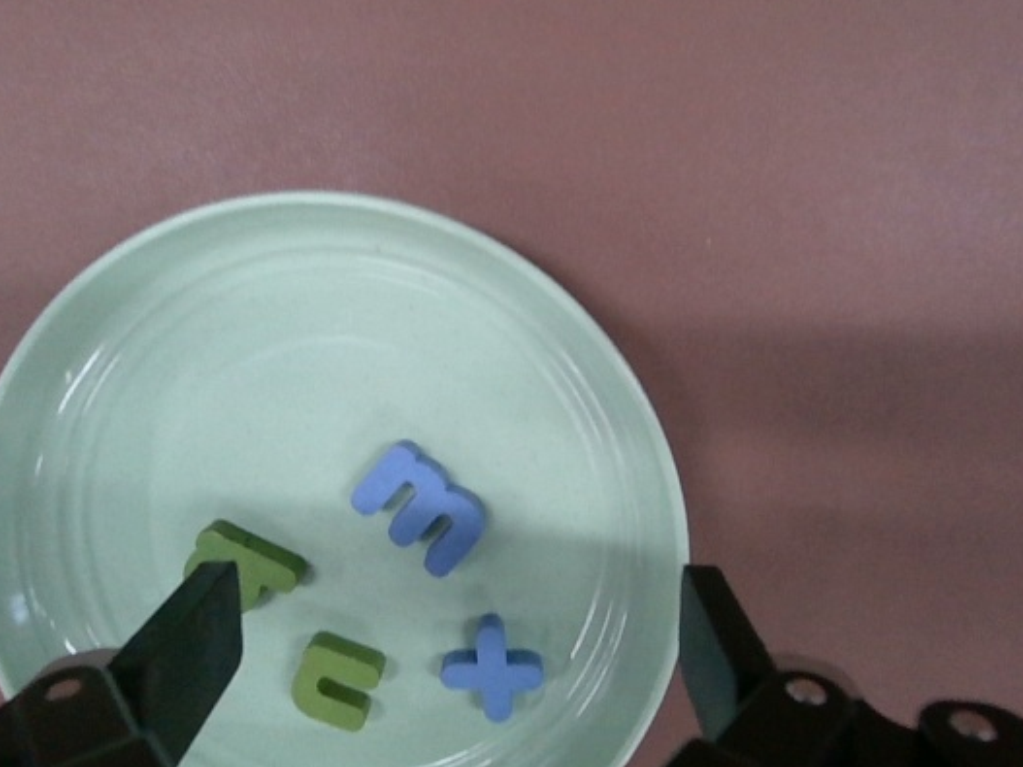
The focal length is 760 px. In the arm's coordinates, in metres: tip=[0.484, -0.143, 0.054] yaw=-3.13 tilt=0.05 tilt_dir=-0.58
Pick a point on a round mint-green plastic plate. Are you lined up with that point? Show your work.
Round mint-green plastic plate: pixel (231, 367)
Going straight down, the gripper lands at: (479, 528)
Offset right in the image ~ -0.073 m
Offset up in the image ~ 0.046 m
Image right, in the arm's axes = (cos(yaw), sin(yaw)) = (cos(-3.13), sin(-3.13)) = (-1.000, -0.012)
Image up, in the arm's axes = (-sin(yaw), cos(yaw)) = (0.012, -1.000)
Move = offset right * image right + offset up * image up = -0.073 * (-1.000, -0.012) + 0.046 * (0.012, -1.000) = (0.074, -0.045) m
Target = tip + move = (0.484, -0.143) + (0.074, -0.045) = (0.558, -0.188) m
Length of the move = sqrt(0.074**2 + (-0.045)**2) = 0.087 m
Lined up (within 0.02 m)? 0.087 >= 0.02, so no
